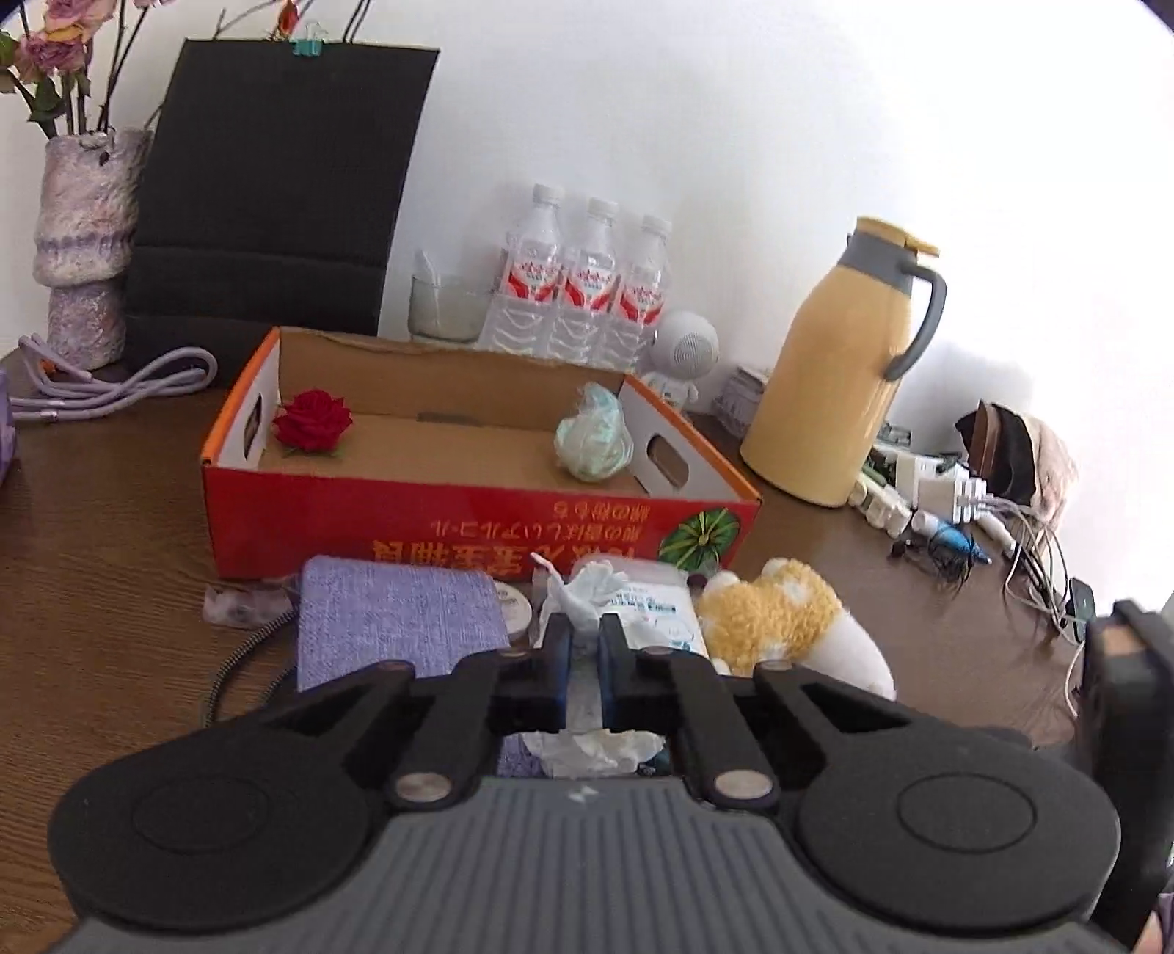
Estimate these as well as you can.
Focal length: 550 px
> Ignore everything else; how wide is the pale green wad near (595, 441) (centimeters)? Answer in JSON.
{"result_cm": 7}
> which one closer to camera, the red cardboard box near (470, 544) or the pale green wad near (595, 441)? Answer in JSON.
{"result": "red cardboard box"}
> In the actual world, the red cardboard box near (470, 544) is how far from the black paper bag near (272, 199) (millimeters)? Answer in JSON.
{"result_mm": 352}
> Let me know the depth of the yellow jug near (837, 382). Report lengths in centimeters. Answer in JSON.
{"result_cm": 51}
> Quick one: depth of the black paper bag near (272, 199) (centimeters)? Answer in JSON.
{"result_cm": 36}
